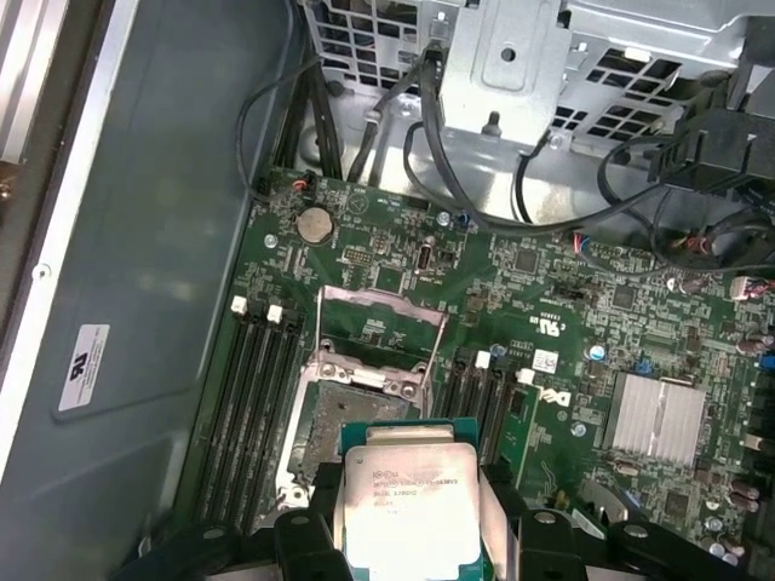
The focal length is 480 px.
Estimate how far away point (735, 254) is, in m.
0.28
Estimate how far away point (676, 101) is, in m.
0.23
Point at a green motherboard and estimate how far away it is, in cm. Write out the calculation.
Pixel: (541, 350)
Endpoints: (216, 344), (742, 452)
Size in the image = √((742 − 216)² + (452 − 344)²) = 537 px
Actual size ≈ 30.1 cm
Distance = focal length × actual size / size in the image = 480 × 30.1 / 537 = 26.9 cm
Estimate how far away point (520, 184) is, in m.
0.28
